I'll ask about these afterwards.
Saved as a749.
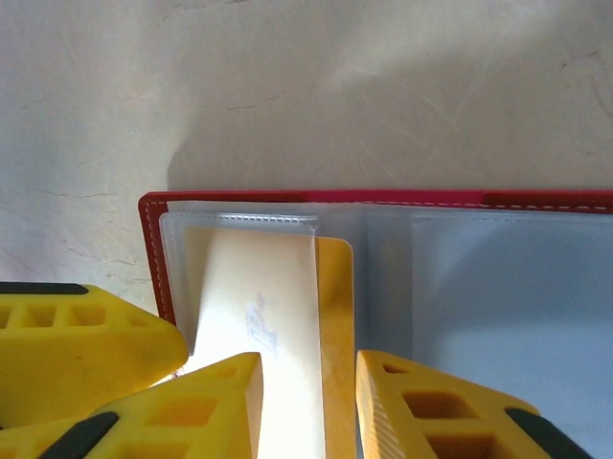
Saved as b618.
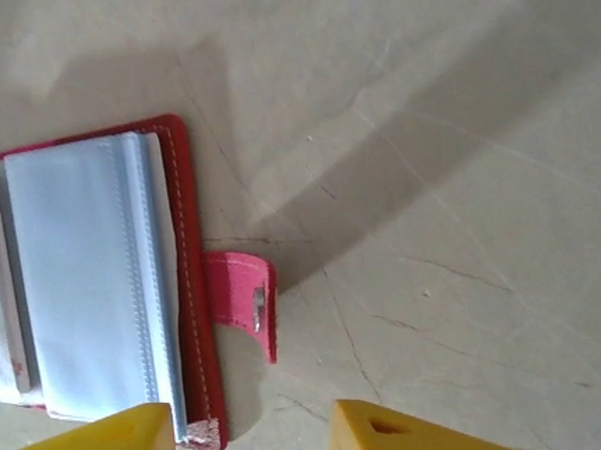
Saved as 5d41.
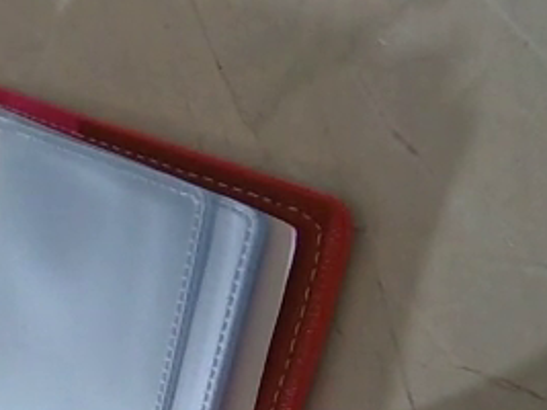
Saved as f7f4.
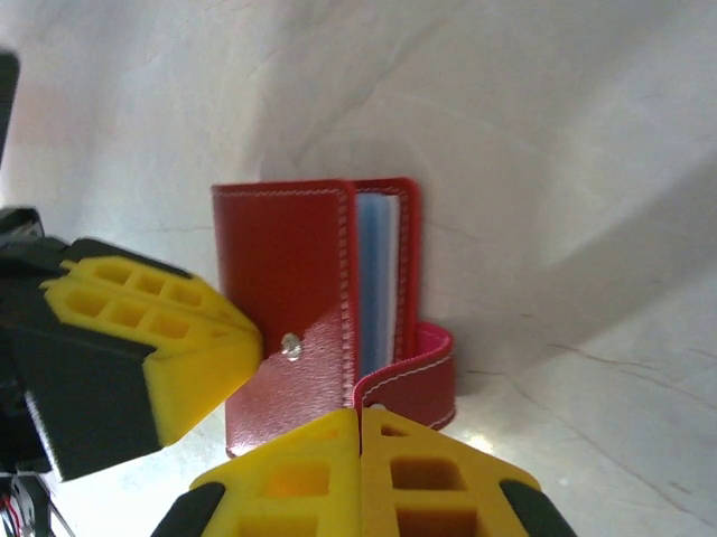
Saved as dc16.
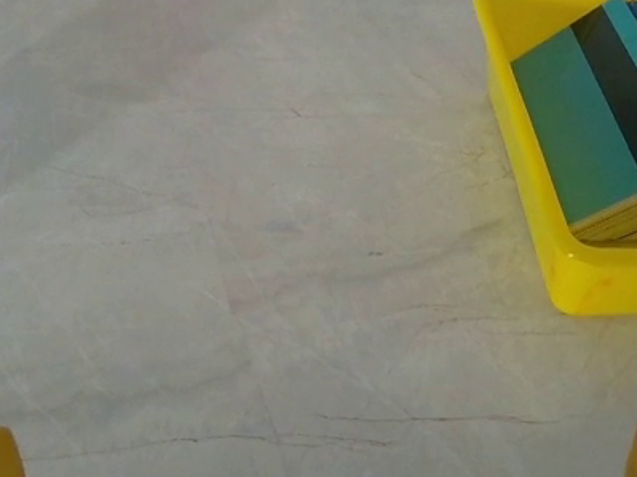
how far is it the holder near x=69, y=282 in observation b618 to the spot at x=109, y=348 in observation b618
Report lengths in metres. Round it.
0.03 m

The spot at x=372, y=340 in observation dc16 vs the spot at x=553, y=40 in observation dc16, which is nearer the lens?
The spot at x=372, y=340 in observation dc16

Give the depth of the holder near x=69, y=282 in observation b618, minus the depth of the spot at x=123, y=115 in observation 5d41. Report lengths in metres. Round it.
0.03 m

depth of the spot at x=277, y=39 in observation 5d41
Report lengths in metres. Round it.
0.13 m

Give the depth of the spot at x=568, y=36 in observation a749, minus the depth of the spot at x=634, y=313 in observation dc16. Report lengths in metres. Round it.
-0.12 m

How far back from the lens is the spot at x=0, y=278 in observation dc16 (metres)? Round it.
0.21 m

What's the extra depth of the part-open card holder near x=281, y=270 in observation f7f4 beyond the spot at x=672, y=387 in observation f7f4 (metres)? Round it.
0.04 m

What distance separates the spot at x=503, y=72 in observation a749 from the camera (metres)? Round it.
0.08 m

